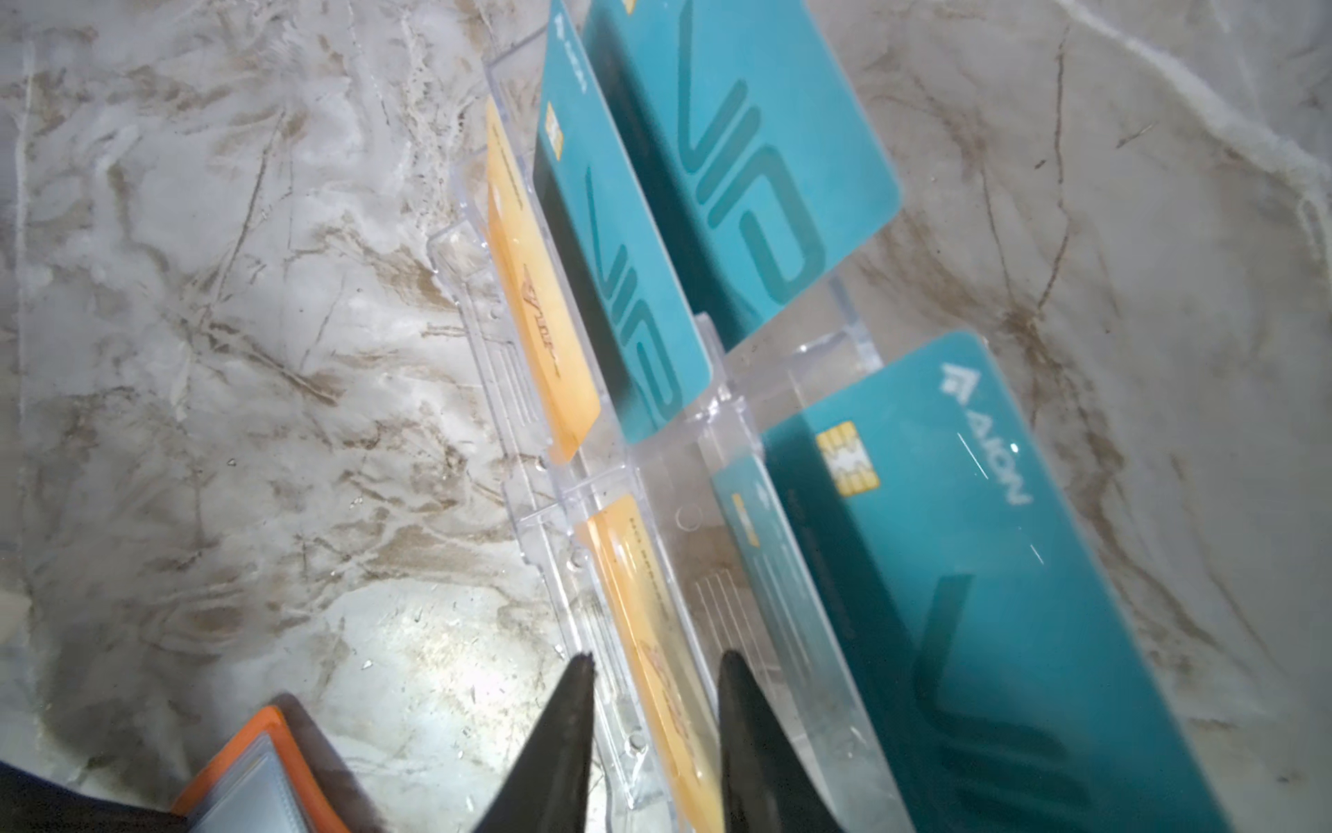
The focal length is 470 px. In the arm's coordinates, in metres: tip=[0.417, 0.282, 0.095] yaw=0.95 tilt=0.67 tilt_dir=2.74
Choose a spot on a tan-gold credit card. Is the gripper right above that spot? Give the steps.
Tan-gold credit card: at (566, 389)
Going straight down, the gripper lands at: (689, 604)
Error right in the picture ~ -0.028 m
Error up in the picture ~ 0.062 m
Picture right, in the arm's axes = (cos(yaw), sin(yaw)) = (cos(0.95), sin(0.95)) = (0.582, 0.813)
Picture up, in the arm's axes = (-sin(yaw), cos(yaw)) = (-0.813, 0.582)
Move = error right * picture right + error up * picture up = -0.028 * (0.582, 0.813) + 0.062 * (-0.813, 0.582) = (-0.067, 0.013) m
Target = tip + move = (0.417, 0.282) + (-0.067, 0.013) = (0.350, 0.295) m
Distance to move = sqrt((-0.067)**2 + 0.013**2) = 0.068 m
Lined up (within 0.02 m)? 0.068 >= 0.02, so no
